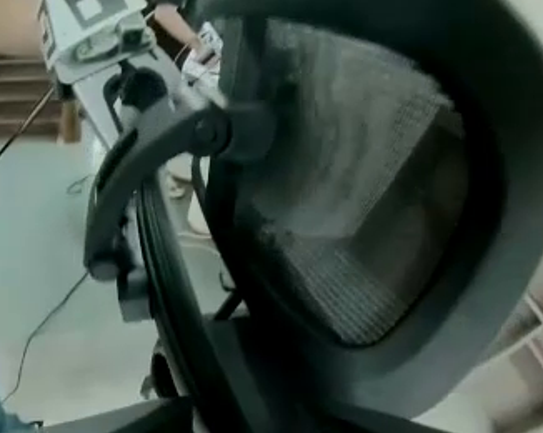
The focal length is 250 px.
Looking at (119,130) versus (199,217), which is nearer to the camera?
(119,130)

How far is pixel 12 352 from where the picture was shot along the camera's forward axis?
2.055 feet

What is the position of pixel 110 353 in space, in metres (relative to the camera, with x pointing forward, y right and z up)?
(0.825, -0.686, -0.560)

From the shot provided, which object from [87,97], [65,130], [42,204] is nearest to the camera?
[87,97]

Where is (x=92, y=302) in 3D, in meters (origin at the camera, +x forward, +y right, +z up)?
(0.956, -0.844, -0.369)

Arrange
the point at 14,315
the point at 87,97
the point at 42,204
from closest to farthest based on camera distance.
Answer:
the point at 87,97 < the point at 14,315 < the point at 42,204

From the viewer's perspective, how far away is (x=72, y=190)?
1415 millimetres

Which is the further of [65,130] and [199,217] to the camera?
[65,130]

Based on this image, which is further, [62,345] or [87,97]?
[62,345]

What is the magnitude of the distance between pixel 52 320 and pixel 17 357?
22.9cm

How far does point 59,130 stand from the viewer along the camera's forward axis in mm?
1827

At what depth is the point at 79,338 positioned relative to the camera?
81.2 centimetres

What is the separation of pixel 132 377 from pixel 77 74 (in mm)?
1067

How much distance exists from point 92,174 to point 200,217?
96.1cm

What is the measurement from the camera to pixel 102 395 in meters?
0.701

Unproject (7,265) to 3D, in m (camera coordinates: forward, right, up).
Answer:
(0.869, -1.340, -0.165)

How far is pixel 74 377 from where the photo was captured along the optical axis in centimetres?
69.8

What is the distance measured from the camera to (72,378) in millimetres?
690

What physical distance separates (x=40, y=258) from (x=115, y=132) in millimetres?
1306

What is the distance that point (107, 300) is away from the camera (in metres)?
0.993

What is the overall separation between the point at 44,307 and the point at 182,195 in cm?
111.0

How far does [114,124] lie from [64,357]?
1093 millimetres

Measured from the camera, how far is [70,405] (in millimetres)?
615
